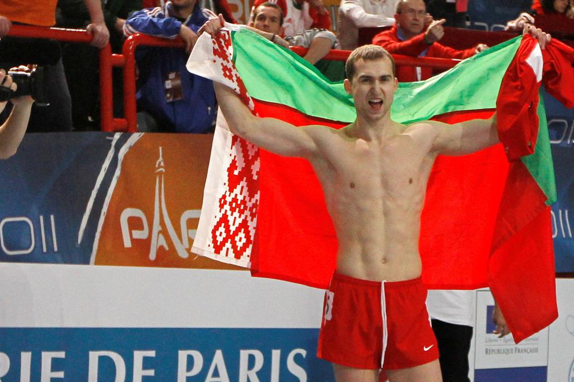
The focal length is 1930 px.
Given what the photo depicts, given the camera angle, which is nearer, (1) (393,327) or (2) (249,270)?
(1) (393,327)

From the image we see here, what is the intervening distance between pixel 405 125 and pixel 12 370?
215 cm

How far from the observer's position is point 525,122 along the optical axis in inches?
327

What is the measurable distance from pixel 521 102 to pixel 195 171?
2.18 metres

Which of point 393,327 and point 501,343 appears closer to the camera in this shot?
point 393,327

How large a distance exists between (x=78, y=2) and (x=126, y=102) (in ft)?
5.51

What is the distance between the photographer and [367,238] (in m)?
7.82

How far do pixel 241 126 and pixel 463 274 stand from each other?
1.60 m

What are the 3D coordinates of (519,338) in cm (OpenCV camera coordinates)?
(103, 66, 856)

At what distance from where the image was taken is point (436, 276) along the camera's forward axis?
29.4 feet

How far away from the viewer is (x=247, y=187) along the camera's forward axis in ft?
28.1

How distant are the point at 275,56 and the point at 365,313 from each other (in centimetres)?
170

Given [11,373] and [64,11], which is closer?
[11,373]

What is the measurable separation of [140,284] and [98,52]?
136 centimetres

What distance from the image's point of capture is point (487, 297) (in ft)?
37.0

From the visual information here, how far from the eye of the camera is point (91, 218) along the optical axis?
9.32 metres

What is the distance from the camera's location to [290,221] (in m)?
8.70

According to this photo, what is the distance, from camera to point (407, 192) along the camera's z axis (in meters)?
7.99

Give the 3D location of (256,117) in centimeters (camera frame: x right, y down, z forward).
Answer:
(-13, -31, 808)

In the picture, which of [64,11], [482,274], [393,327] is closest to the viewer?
[393,327]

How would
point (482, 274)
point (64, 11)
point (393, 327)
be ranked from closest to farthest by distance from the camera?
point (393, 327) → point (482, 274) → point (64, 11)

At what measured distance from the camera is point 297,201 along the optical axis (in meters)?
8.81

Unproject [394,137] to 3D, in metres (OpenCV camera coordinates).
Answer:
(0.45, -0.22, 8.09)
